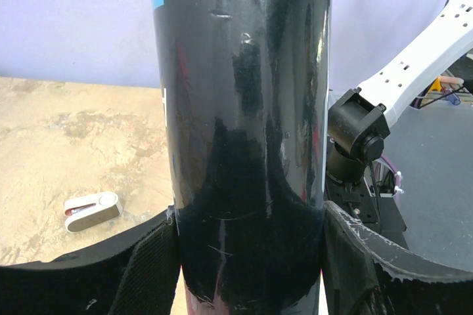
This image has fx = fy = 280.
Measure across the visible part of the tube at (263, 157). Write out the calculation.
True span ~ 5.6 cm
Endpoints: (169, 157), (323, 157)
Apparent span = 323 - 169 = 154 px
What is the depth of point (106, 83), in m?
0.651
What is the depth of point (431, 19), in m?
0.609
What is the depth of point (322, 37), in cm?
9.1
